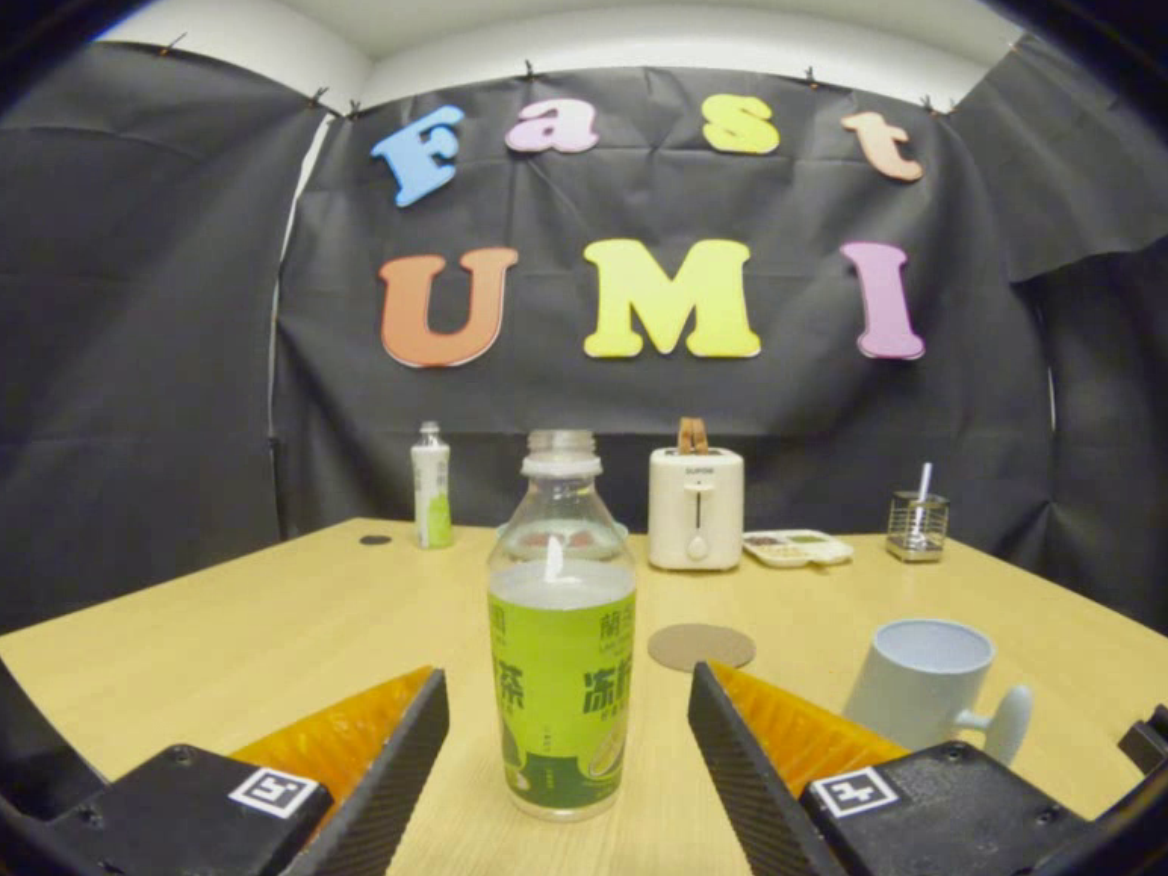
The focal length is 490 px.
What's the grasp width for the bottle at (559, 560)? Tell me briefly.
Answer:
Probably around 4.9 cm.
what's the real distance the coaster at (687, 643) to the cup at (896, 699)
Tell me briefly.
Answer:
Looks like 22.2 cm.
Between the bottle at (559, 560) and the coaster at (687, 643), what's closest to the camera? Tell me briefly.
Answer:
Pretty sure it's the bottle.
